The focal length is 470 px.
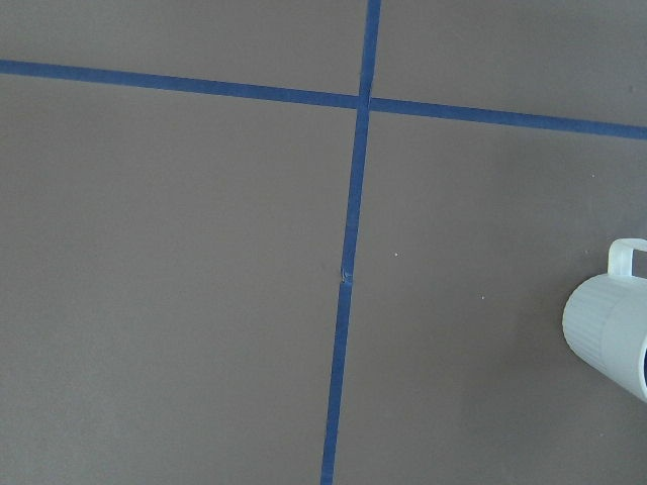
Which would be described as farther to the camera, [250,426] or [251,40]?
[250,426]

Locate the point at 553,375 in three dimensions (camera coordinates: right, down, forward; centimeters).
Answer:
(18.6, 10.6, 38.1)

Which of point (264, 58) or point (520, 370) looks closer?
point (264, 58)

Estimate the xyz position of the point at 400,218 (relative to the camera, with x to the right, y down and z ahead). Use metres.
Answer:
(0.059, -0.021, 0.364)

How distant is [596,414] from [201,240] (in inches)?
13.78

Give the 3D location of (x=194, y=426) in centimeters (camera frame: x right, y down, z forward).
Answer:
(-10.3, 14.5, 37.4)

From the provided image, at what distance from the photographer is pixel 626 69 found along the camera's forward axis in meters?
0.36

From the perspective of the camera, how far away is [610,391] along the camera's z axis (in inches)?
15.13

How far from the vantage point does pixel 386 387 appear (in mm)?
377

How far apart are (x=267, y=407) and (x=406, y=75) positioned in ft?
0.92

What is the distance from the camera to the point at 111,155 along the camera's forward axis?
350 mm

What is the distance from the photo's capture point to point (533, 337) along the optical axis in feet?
1.24

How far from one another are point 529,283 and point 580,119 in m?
0.13

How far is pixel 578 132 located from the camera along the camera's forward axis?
0.36 metres

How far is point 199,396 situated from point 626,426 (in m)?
0.35

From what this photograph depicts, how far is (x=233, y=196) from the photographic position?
35.7 cm

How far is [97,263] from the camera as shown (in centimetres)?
35.8

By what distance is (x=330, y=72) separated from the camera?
0.35 metres

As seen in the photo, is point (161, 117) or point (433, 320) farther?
point (433, 320)

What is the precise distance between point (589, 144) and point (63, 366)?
0.44 metres

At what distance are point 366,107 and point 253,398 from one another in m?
0.24
